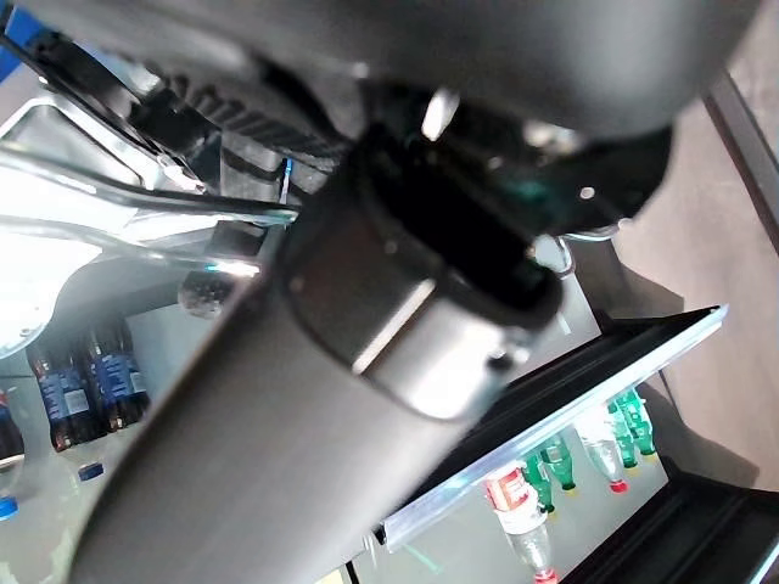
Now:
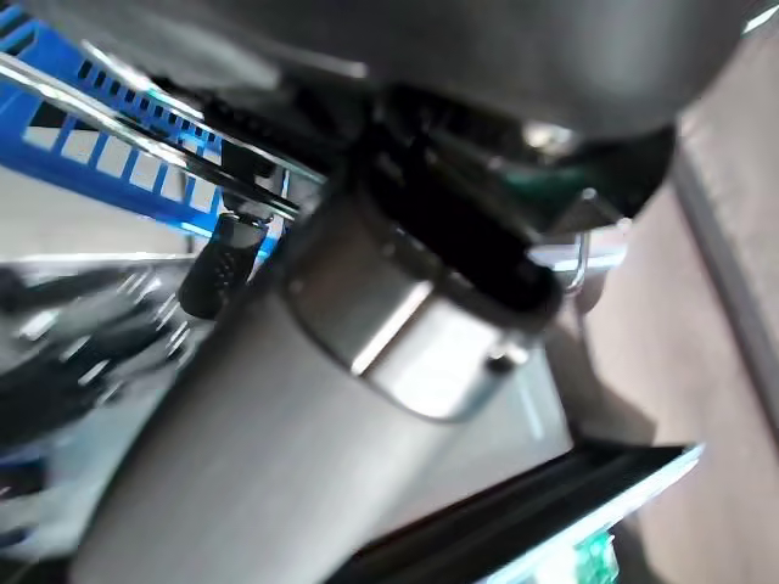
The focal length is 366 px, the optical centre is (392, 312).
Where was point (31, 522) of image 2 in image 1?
hidden
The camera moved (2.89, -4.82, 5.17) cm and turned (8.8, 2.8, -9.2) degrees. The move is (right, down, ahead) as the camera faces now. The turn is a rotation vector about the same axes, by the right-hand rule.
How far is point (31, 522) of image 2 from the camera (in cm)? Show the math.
In image 1: hidden, so can't triangulate
Depth: about 46.0 cm
